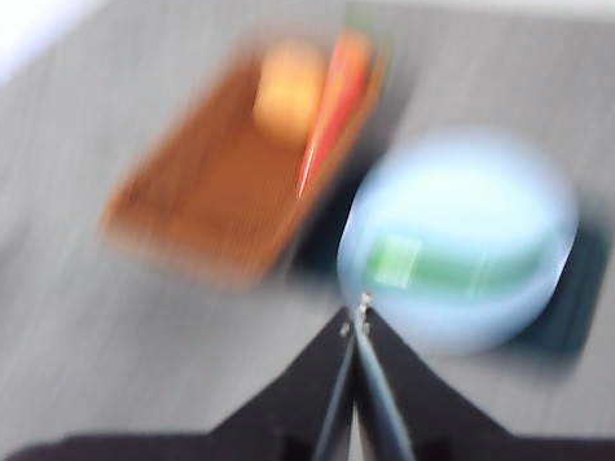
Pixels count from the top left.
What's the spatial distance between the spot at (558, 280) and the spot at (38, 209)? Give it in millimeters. 564
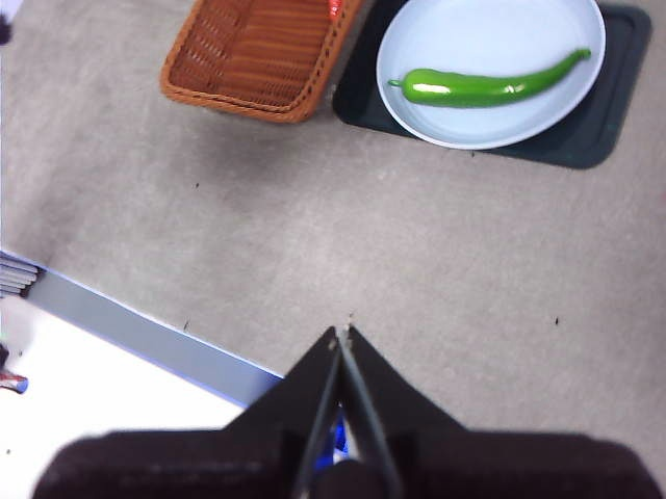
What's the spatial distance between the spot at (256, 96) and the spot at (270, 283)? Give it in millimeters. 214
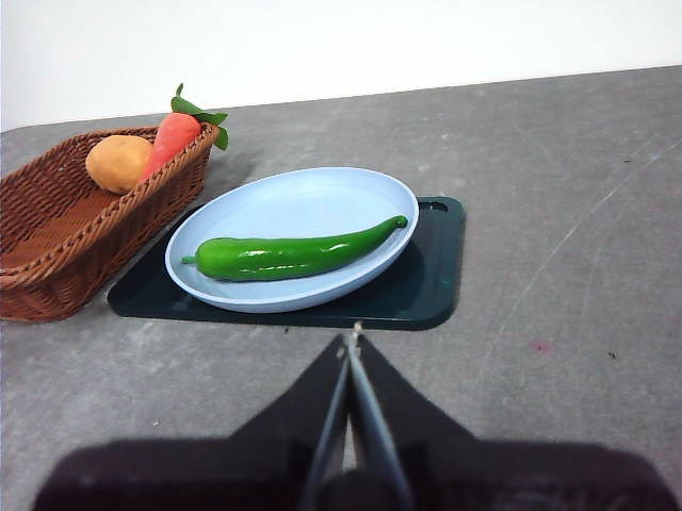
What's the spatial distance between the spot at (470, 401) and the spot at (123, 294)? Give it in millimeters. 276
